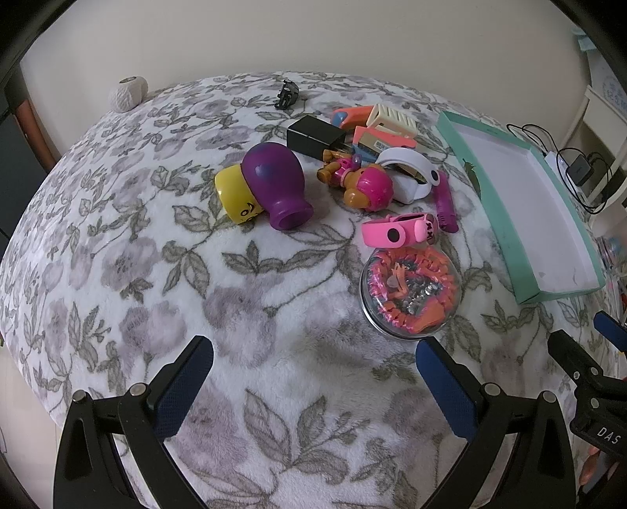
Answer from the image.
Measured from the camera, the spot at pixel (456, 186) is 23 centimeters away.
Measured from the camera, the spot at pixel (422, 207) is 21 centimeters away.
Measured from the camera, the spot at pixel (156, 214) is 20 centimeters away.
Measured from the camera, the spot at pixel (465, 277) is 17 centimeters away.
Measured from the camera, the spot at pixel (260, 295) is 16 centimeters away.
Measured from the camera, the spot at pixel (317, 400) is 13 centimeters away.
